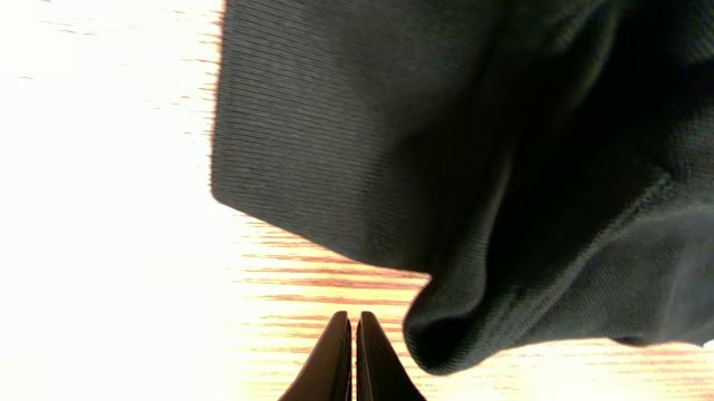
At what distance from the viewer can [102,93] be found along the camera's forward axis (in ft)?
0.249

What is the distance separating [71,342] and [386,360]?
107 millimetres

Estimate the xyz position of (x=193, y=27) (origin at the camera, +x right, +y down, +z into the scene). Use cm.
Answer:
(-3.3, -3.5, 7.2)

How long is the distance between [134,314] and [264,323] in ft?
0.131

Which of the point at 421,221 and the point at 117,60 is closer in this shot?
the point at 117,60

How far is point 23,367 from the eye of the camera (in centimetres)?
11.5

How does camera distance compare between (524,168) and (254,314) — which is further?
(254,314)

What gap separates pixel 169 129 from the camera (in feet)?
0.270

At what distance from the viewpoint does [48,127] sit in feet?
0.255

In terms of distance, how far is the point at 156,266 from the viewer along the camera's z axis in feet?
0.335

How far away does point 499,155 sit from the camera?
91 millimetres

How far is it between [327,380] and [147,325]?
0.082 meters

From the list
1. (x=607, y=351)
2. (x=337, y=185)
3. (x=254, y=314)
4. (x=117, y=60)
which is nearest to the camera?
(x=117, y=60)

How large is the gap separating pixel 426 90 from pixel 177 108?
5.7 cm

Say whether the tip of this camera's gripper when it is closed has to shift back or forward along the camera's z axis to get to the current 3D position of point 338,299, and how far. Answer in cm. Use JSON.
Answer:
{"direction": "forward", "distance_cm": 2.6}

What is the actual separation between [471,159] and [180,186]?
0.074 meters

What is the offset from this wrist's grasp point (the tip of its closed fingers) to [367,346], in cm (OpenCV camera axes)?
(0.3, -0.5, -2.3)

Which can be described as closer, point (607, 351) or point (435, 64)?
point (435, 64)

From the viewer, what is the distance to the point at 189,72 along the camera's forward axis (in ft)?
0.250

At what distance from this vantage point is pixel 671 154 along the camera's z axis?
0.237 feet

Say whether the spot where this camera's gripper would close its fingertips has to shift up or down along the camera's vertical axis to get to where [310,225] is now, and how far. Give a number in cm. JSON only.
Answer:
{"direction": "up", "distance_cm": 2.7}

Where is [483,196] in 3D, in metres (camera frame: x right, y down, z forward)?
(0.032, -0.001, 0.092)

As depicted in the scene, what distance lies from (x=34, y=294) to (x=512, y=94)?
140mm

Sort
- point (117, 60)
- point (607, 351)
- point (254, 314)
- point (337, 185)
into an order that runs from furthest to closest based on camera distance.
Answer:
point (607, 351) → point (254, 314) → point (337, 185) → point (117, 60)

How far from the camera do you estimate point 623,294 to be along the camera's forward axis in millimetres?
114

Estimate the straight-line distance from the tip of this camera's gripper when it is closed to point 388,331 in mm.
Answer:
45

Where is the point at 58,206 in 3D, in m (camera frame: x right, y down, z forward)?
(-0.073, 0.001, 0.088)
